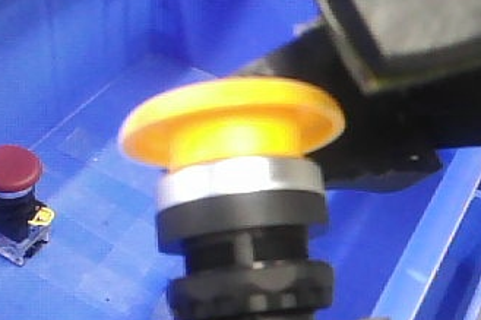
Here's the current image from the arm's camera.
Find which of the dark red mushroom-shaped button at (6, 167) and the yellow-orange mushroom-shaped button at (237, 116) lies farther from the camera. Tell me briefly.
My answer is the dark red mushroom-shaped button.
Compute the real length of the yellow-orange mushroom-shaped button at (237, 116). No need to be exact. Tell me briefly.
3 cm end to end.
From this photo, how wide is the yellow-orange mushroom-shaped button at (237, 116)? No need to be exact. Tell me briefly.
Close to 1 cm.
